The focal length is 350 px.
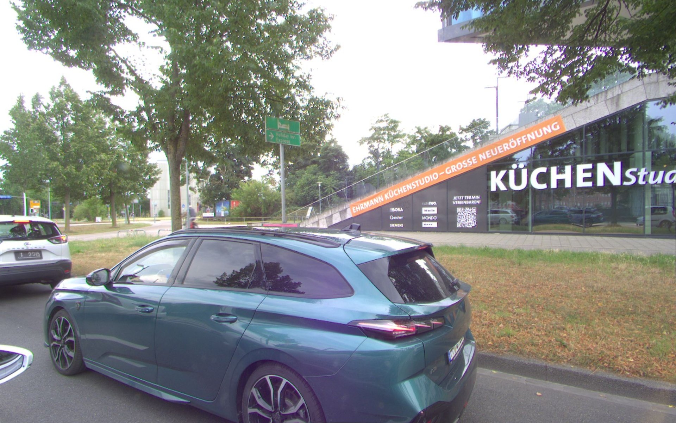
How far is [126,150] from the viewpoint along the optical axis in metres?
37.1

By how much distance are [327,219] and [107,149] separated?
21364 millimetres

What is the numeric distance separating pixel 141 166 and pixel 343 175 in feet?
90.2

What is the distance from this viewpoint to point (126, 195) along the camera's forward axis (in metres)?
37.7

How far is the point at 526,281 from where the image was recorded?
6.75m

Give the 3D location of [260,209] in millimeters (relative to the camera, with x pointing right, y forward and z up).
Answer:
(-12460, 54802, 1262)

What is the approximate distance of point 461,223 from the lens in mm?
18130

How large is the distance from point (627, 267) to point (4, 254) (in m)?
12.9

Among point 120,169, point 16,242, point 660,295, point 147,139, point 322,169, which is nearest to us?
point 660,295

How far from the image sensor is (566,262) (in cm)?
861

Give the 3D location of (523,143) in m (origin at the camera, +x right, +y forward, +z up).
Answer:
(8.74, 16.38, 3.37)

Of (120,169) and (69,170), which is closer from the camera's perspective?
(69,170)

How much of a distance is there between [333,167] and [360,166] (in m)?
6.86

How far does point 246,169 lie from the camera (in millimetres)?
59906

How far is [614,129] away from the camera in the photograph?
846 inches

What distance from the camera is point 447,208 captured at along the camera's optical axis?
18.5m

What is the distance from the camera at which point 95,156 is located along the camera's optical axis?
29.4 metres

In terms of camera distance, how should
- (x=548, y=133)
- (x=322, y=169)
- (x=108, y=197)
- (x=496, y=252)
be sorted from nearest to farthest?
(x=496, y=252), (x=548, y=133), (x=108, y=197), (x=322, y=169)

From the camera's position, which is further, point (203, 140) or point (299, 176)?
point (299, 176)

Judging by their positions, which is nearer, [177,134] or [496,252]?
[177,134]

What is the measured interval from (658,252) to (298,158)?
36.9ft

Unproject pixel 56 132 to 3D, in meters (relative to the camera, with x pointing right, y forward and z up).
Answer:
(-22.68, 27.77, 6.64)

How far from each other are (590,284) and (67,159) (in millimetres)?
33877
